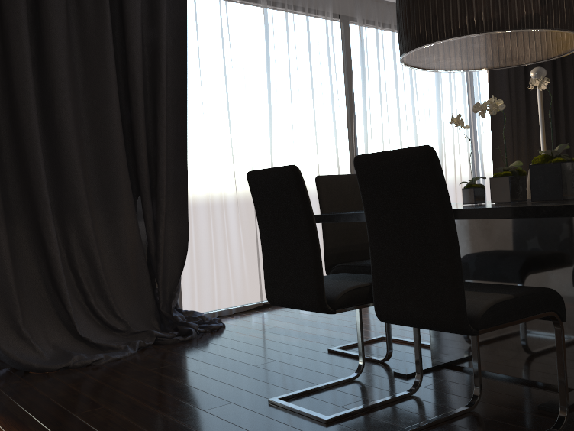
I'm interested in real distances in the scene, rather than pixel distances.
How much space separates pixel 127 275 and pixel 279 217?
85.8 inches

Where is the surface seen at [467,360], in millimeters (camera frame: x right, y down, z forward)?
(826, 664, 3023)

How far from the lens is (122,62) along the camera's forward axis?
4.62 m

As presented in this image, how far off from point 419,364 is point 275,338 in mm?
1523

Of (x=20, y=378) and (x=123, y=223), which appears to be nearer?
(x=20, y=378)

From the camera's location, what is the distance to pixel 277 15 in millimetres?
5575

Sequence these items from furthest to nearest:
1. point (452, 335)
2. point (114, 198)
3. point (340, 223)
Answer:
point (114, 198)
point (340, 223)
point (452, 335)

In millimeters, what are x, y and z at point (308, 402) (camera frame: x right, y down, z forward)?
(91, 768, 2790)

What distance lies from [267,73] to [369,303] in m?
3.18

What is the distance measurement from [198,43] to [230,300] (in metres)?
1.93

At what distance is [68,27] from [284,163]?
6.46 feet

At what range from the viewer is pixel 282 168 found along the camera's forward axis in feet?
8.32

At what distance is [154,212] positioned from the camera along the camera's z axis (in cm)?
474

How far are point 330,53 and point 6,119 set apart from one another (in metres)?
2.84

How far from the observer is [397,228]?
2080mm

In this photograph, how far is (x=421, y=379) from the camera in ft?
9.08

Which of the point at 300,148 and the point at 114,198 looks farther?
the point at 300,148

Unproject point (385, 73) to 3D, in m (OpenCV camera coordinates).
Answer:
(0.94, -1.35, 6.32)

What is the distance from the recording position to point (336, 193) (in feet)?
12.2

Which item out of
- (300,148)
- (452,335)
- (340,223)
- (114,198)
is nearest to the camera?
(452,335)

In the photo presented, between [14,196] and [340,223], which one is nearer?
[340,223]

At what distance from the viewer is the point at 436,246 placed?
195cm

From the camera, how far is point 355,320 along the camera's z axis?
453 centimetres
